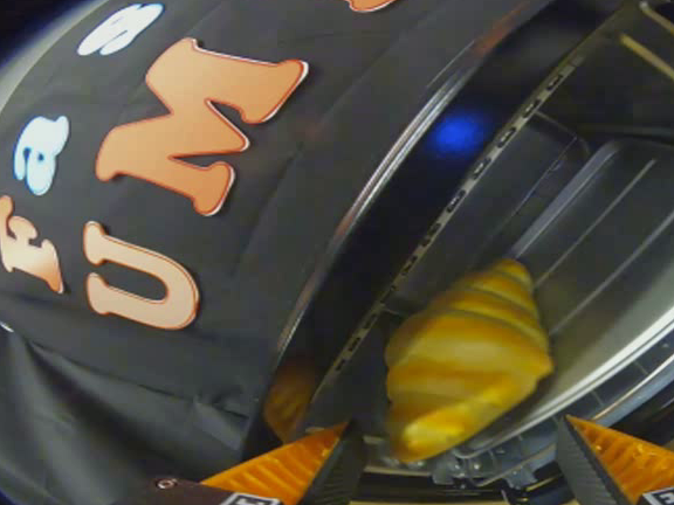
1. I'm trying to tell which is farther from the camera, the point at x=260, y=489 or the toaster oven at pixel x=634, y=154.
The toaster oven at pixel x=634, y=154
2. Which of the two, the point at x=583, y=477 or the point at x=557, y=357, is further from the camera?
The point at x=557, y=357
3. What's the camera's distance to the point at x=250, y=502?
7.5 cm
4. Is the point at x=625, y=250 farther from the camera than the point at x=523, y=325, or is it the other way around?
The point at x=523, y=325
